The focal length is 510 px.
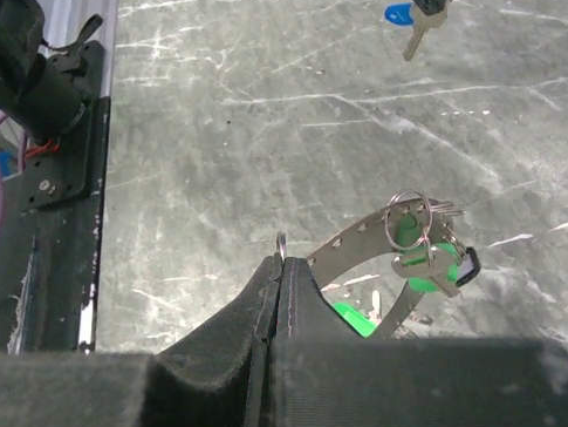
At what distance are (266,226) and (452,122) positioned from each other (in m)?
0.158

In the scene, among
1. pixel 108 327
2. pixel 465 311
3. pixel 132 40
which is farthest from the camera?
pixel 132 40

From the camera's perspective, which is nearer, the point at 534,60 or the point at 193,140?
the point at 534,60

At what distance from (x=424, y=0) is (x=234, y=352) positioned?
314 millimetres

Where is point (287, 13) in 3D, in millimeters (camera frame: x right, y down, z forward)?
(4, -191, 483)

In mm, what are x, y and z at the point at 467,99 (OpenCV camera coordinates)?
(138, -85, 373)

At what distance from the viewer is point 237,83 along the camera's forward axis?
1.519 feet

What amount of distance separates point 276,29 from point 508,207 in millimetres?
274

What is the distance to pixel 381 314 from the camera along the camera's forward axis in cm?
32.2

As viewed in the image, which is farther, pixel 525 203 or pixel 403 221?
pixel 525 203

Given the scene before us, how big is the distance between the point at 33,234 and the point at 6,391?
46.6cm

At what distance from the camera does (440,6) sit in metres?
0.332

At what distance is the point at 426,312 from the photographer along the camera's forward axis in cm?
31.3

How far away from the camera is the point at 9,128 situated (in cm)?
53.8

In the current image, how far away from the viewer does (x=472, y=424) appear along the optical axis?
3.0 cm

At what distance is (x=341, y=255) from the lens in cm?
16.7

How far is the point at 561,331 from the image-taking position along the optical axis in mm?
283
